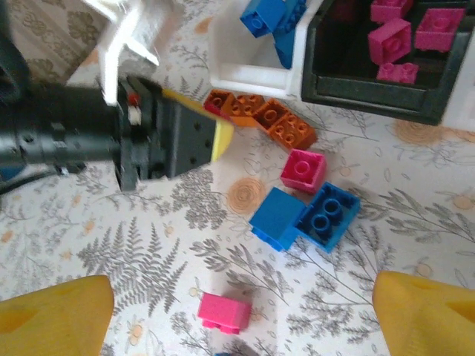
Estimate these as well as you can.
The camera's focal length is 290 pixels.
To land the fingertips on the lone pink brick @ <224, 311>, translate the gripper 0.5 inches left, 4.4 inches down and 3.3 inches forward.
